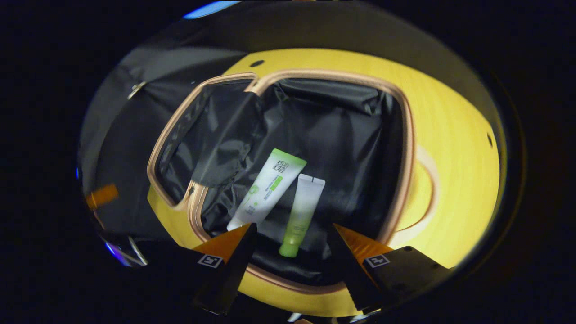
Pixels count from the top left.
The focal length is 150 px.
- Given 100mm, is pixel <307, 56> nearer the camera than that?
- no
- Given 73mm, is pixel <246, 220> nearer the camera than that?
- no
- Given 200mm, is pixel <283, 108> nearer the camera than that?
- no
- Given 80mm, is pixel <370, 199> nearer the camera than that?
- no
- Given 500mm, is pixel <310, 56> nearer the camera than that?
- yes
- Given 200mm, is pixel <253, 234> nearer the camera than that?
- yes
